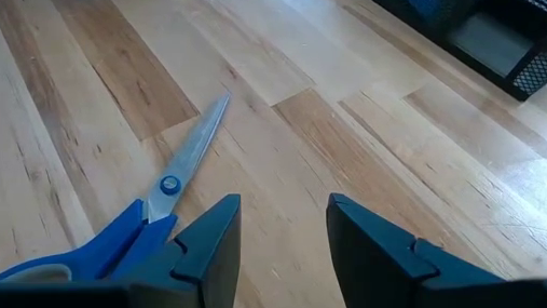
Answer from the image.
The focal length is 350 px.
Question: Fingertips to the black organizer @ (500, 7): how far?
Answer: 35.9 cm

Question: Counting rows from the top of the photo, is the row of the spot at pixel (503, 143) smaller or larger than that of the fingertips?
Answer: Smaller

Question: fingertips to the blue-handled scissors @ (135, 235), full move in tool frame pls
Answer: Left by 7.1 cm; down by 4.6 cm; forward by 5.3 cm

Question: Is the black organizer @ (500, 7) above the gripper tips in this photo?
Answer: Yes

